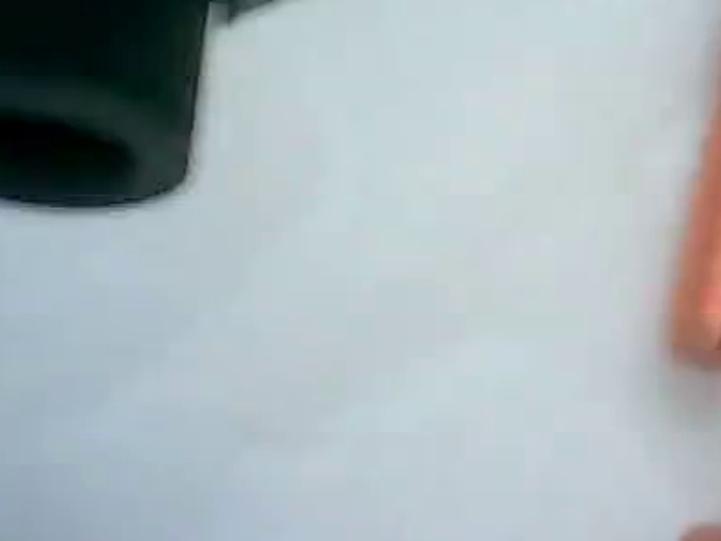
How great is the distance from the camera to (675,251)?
0.637ft

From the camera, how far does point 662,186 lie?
0.190 m

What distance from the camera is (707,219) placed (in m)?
0.181

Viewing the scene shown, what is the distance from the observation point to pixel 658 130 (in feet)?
0.614
